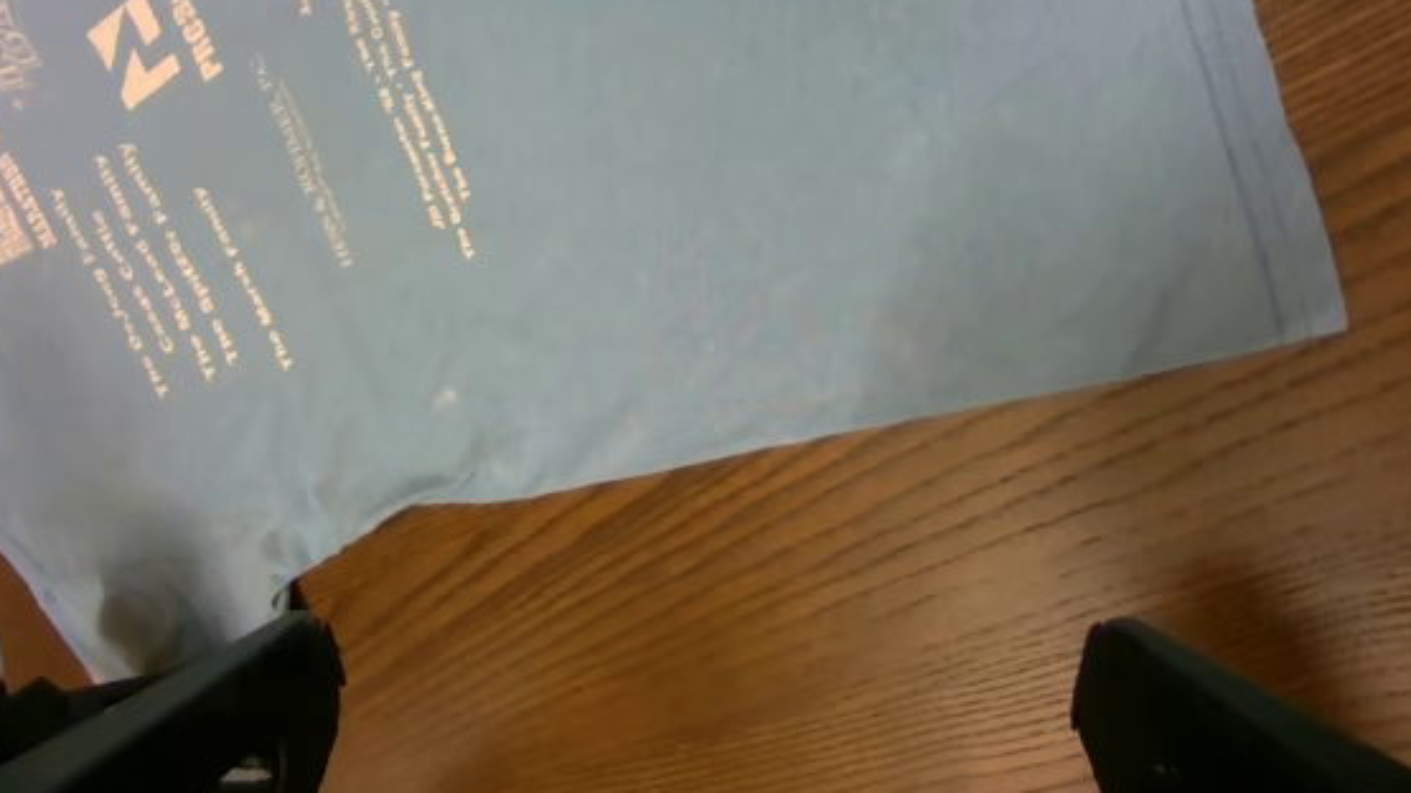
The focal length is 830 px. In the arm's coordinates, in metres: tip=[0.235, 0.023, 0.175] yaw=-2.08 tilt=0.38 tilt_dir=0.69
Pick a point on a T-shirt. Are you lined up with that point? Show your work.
T-shirt: at (463, 199)
Where the gripper would land: (914, 309)
Offset right in the image ≈ -0.170 m
Offset up in the image ≈ 0.027 m
Image right, in the arm's axes = (cos(yaw), sin(yaw)) = (cos(-2.08), sin(-2.08)) = (-0.487, -0.873)
Image up, in the arm's axes = (-sin(yaw), cos(yaw)) = (0.873, -0.487)
Move = offset right × image right + offset up × image up = -0.170 × (-0.487, -0.873) + 0.027 × (0.873, -0.487) = (0.106, 0.135) m
Target = tip + move = (0.235, 0.023) + (0.106, 0.135) = (0.341, 0.158) m
Length of the move = √(0.106² + 0.135²) = 0.172 m
Lined up (within 0.02 m)? 0.172 ≥ 0.02, so no
